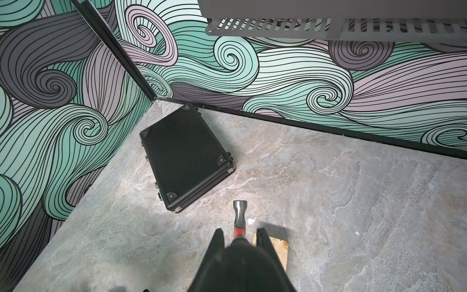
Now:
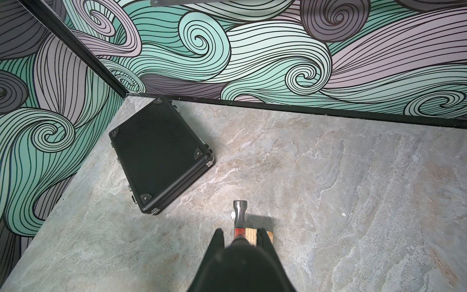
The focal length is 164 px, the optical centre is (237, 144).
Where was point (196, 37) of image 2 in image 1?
[229, 55]
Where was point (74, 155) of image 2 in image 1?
[104, 149]
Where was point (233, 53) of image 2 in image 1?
[261, 72]
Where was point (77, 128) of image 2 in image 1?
[110, 125]
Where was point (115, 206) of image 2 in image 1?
[140, 200]
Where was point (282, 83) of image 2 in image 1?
[303, 102]
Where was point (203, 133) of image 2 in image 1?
[225, 141]
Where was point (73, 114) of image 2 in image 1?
[109, 113]
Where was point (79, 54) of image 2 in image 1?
[120, 60]
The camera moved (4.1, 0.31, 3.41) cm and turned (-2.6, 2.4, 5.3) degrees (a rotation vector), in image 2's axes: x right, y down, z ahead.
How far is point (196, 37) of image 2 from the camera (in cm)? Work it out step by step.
Match in image 1: (229, 55)
Lens distortion: small, but non-square pixels can throw off triangulation
Estimated depth: about 44.1 cm
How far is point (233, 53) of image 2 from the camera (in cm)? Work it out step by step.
Match in image 1: (261, 72)
Lens distortion: small, but non-square pixels can throw off triangulation
Estimated depth: about 45.1 cm
